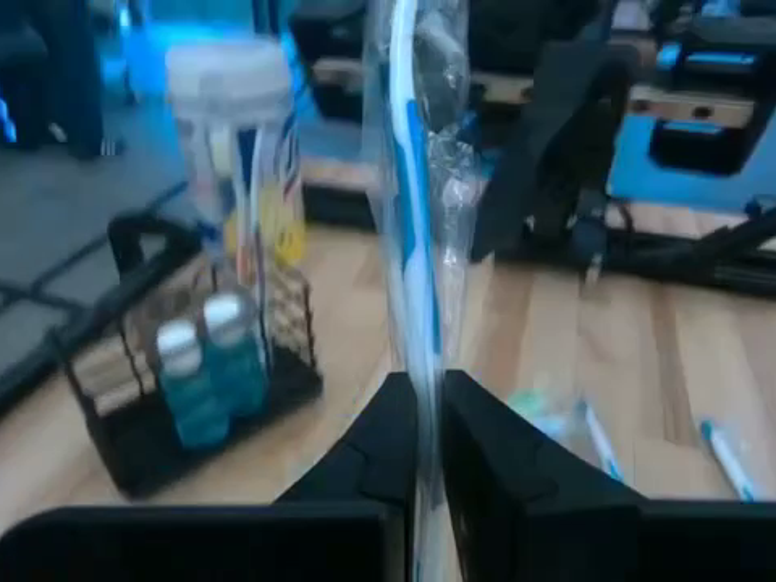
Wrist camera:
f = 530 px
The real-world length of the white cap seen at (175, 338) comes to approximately 0.03 m.
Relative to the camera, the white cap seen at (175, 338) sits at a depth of 0.31 m.
